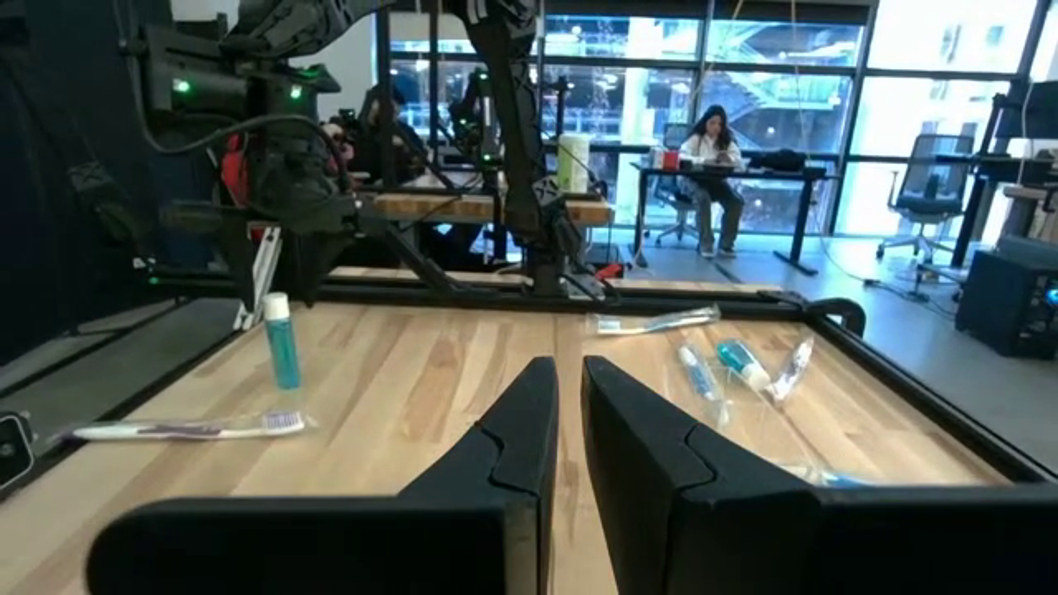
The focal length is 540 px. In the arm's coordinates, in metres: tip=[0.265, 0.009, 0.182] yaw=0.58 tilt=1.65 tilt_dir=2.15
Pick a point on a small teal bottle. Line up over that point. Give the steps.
Small teal bottle: pixel (276, 304)
Where the gripper would land: below the picture
Offset right in the picture ≈ -0.237 m
Offset up in the picture ≈ 0.369 m
Picture right, in the arm's axes = (cos(yaw), sin(yaw)) = (cos(0.58), sin(0.58)) = (0.836, 0.548)
Picture up, in the arm's axes = (-sin(yaw), cos(yaw)) = (-0.548, 0.836)
Move = offset right × picture right + offset up × picture up = -0.237 × (0.836, 0.548) + 0.369 × (-0.548, 0.836) = (-0.400, 0.179) m
New position = tip + move = (0.265, 0.009) + (-0.400, 0.179) = (-0.135, 0.188) m
Distance to move = √((-0.400)² + 0.179²) = 0.438 m
Lined up before moving (within 0.02 m)? 0.438 ≥ 0.02, so no
